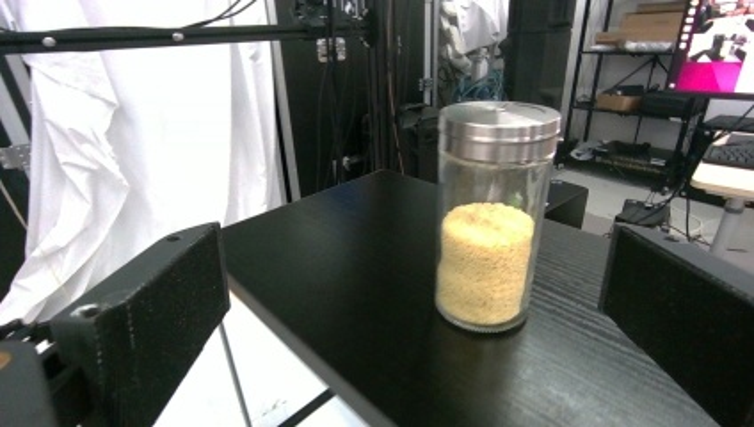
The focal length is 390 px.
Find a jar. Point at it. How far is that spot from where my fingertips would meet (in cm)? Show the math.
Where the fingertips would meet: at (407, 234), depth ≈ 11.2 cm
Jar: at (493, 214), depth ≈ 16.3 cm
Forward = object depth - fingertip depth = 16.3 - 11.2 = 5.1 cm
Right of the fingertips ≈ 4.0 cm
Down from the fingertips ≈ -0.6 cm
Distance = √(forward² + right² + down²) = √(5.1² + 4.0² + (-0.6)²) = 6.5 cm
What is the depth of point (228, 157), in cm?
163.2
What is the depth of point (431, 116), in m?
1.977
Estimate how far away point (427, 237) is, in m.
0.272
